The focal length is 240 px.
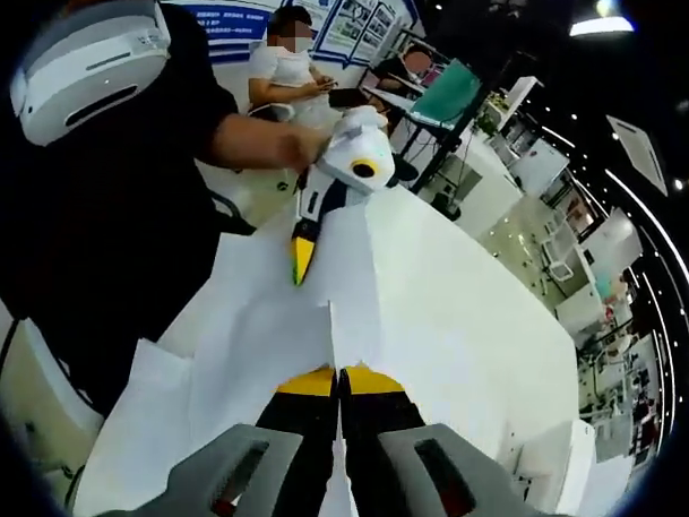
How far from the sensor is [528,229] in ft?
11.982

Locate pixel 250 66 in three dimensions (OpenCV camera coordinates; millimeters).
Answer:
(-488, -1018, 876)

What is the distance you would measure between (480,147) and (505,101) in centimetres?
132.8

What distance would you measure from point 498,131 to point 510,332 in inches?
118.46

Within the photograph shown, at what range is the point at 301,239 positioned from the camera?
257 mm

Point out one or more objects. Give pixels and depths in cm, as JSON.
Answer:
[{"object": "green chair", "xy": [449, 93], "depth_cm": 58.4}, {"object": "papers", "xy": [263, 336], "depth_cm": 24.0}]

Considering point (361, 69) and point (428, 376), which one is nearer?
point (428, 376)

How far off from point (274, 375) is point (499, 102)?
3.644 metres

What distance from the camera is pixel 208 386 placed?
0.195m

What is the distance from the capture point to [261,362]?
0.736ft

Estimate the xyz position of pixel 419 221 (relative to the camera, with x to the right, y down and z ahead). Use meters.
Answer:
(0.172, -0.086, 0.526)

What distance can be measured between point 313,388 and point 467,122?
0.908 m

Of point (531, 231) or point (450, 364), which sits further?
point (531, 231)

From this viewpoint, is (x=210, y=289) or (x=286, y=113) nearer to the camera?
(x=210, y=289)

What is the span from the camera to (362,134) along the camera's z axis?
226mm

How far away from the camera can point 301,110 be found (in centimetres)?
113.4

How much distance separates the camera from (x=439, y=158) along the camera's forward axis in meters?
0.792

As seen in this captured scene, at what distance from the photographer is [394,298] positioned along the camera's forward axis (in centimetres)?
36.8
